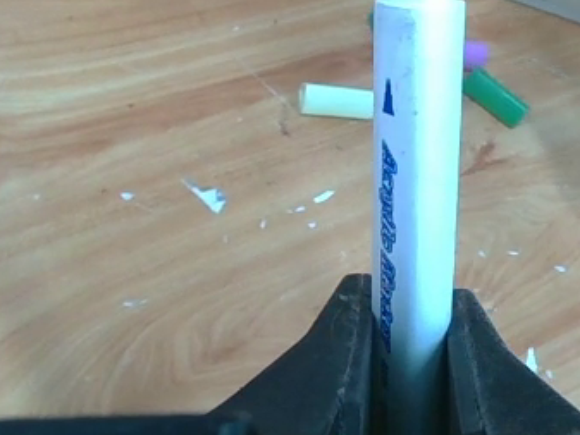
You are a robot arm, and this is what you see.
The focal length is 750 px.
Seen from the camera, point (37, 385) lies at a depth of 9 inches.
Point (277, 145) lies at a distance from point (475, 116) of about 4 inches.
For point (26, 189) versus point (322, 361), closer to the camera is point (322, 361).
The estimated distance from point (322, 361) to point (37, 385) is 6 inches.
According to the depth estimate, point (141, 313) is 10 inches from the camera.
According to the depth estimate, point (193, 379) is 10 inches from the camera.
